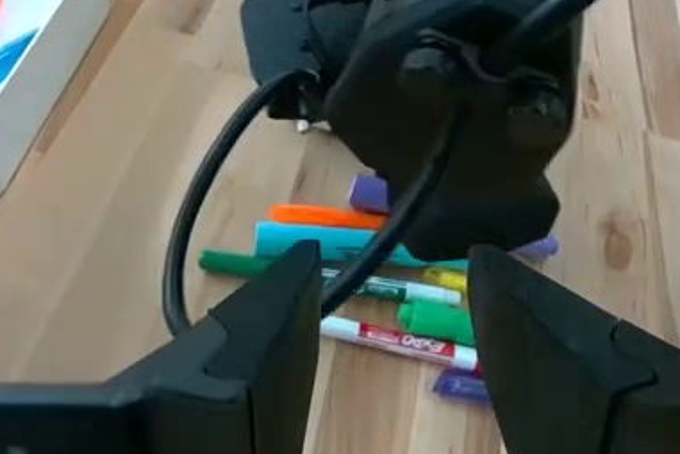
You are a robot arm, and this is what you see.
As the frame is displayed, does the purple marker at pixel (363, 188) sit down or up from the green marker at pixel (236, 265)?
up
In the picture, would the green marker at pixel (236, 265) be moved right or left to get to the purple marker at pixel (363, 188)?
right
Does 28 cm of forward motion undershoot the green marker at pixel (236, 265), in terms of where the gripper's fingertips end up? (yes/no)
no
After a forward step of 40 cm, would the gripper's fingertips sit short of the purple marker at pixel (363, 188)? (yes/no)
no
